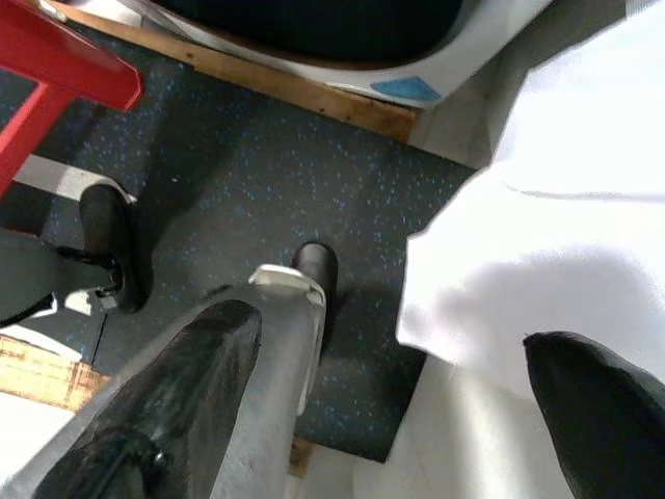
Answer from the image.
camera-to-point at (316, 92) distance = 0.620 meters
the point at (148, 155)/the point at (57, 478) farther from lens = The point at (148, 155)
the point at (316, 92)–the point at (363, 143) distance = 0.115 meters
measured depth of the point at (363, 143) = 0.584 meters
